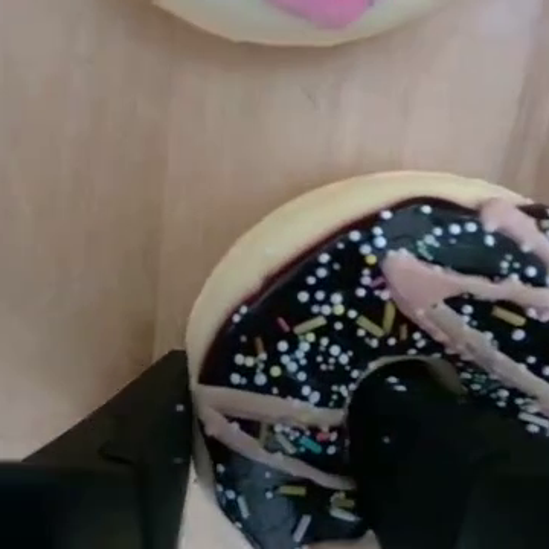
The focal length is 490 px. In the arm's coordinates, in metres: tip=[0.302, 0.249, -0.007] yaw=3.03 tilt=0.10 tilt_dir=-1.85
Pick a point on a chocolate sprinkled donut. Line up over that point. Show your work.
Chocolate sprinkled donut: pixel (333, 317)
Spot straight below the gripper: (266, 359)
Gap right in the image ≈ 0.007 m
Gap up in the image ≈ 0.021 m
Image right, in the arm's axes = (cos(yaw), sin(yaw)) = (cos(3.03), sin(3.03)) = (-0.994, 0.111)
Image up, in the arm's axes = (-sin(yaw), cos(yaw)) = (-0.111, -0.994)
Move = gap right × image right + gap up × image up = 0.007 × (-0.994, 0.111) + 0.021 × (-0.111, -0.994) = (-0.009, -0.020) m
Target = tip + move = (0.302, 0.249) + (-0.009, -0.020) = (0.293, 0.229) m
Distance to move = √((-0.009)² + (-0.020)²) = 0.022 m
Lined up already (within 0.02 m)? 0.022 ≥ 0.02, so no
